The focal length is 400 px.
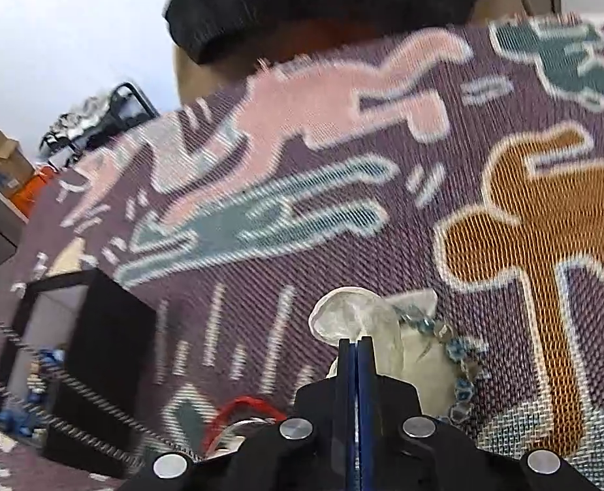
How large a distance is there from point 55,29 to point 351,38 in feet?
5.718

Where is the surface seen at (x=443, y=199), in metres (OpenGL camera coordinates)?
(0.079, 0.026, -0.216)

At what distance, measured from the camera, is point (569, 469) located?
56 mm

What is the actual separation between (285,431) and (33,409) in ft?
0.795

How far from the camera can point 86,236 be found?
380 mm

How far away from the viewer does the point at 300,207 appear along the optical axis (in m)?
0.262

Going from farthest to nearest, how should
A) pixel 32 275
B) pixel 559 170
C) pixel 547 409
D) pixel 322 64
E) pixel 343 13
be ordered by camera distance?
pixel 343 13
pixel 32 275
pixel 322 64
pixel 559 170
pixel 547 409

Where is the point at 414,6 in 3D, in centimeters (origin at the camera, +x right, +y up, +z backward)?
(12.8, 29.3, -41.2)

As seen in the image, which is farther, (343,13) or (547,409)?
(343,13)

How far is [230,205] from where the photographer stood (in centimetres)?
29.6

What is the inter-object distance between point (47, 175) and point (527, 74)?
252.4 cm

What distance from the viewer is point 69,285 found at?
24.8cm

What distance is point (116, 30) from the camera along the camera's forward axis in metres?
1.474

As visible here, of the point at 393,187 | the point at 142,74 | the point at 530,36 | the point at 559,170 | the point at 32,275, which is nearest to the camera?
the point at 559,170

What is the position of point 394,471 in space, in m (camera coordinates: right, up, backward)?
(0.017, -0.045, -0.069)

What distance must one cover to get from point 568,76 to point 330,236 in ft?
0.702

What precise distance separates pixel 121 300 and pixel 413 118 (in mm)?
232

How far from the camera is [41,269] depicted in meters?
0.390

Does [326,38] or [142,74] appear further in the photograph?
[142,74]

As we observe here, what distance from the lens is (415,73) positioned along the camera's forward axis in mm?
294

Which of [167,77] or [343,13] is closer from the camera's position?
[343,13]

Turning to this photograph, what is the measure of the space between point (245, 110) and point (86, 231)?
21.0cm

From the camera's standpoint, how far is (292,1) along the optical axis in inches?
18.29
